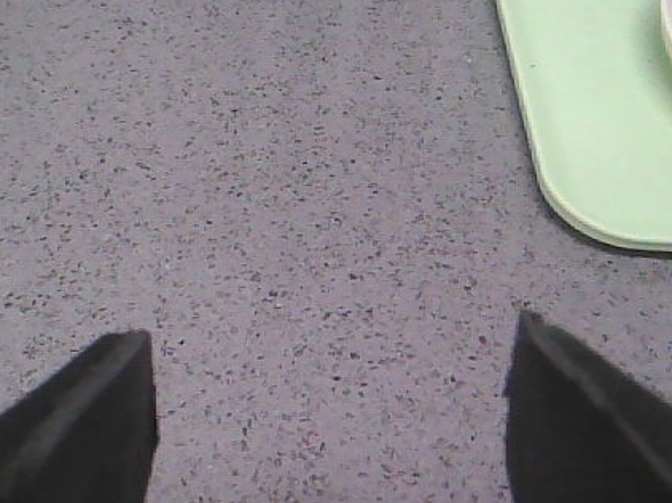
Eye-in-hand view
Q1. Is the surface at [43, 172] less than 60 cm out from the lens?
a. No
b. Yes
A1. b

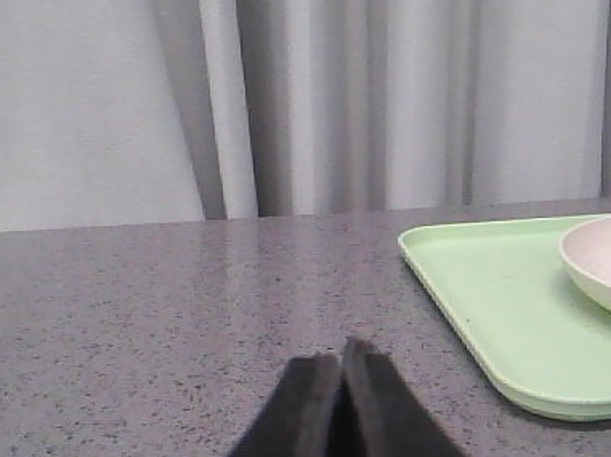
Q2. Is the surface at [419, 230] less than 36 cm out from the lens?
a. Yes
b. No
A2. b

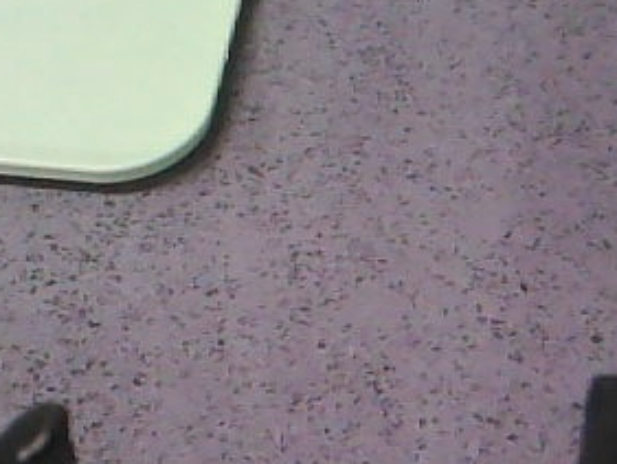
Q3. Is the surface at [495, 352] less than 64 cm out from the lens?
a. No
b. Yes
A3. b

